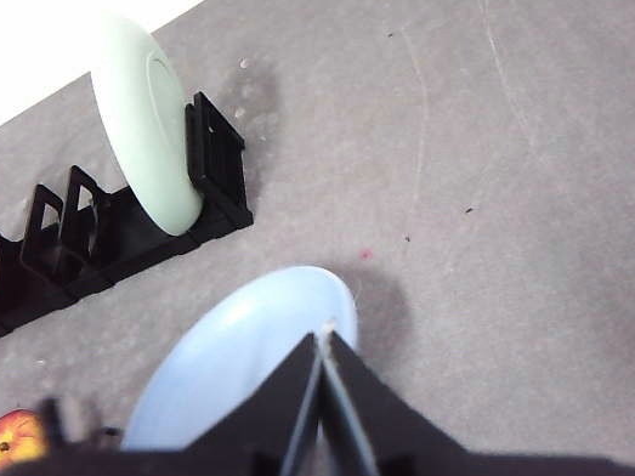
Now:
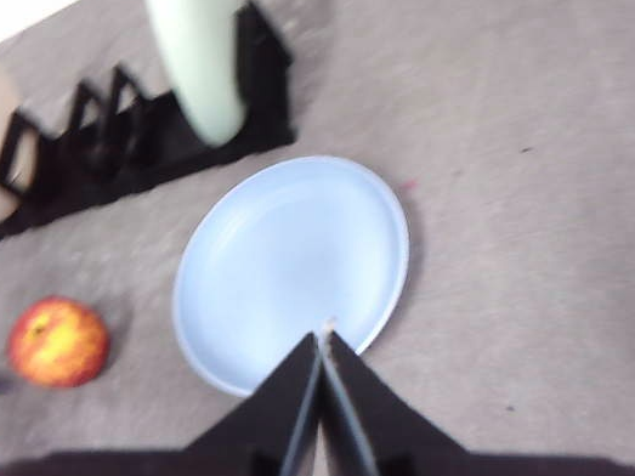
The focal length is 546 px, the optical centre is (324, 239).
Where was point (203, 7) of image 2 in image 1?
[149, 109]
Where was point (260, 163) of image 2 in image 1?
[220, 247]
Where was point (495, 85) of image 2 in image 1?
[434, 153]
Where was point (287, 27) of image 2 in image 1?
[237, 115]
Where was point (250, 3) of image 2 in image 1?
[201, 95]
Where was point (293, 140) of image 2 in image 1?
[250, 221]
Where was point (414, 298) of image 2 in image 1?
[381, 365]
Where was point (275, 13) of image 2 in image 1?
[225, 103]
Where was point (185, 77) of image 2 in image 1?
[136, 175]
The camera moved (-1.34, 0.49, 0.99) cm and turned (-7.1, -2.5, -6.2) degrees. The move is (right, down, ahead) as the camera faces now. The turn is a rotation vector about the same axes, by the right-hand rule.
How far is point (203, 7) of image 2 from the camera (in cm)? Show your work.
Match in image 1: (149, 109)
Lens distortion: small
With the camera's turn undone = (149, 109) rotated by (7.1, 2.5, 6.2) degrees = (188, 20)
Parallax in x = 188 - 203 = -15 px
Pixels from centre = 188 - 324 = -136 px
Depth = (focal length · move right - pixels from centre · move ahead) / parallax = (546 · (-1.34) - (-136) · 0.99) / (-15) = (-731.64 - (-134.64)) / (-15) = -597 / (-15) = 39.8 cm
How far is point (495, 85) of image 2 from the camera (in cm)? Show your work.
Match in image 1: (434, 153)
Lens distortion: small
With the camera's turn undone = (434, 153) rotated by (7.1, 2.5, 6.2) degrees = (475, 95)
Parallax in x = 475 - 495 = -20 px
Pixels from centre = 475 - 324 = 151 px
Depth = (focal length · move right - pixels from centre · move ahead) / parallax = (546 · (-1.34) - 151 · 0.99) / (-20) = (-731.64 - 149.49) / (-20) = -881.13 / (-20) = 44.1 cm
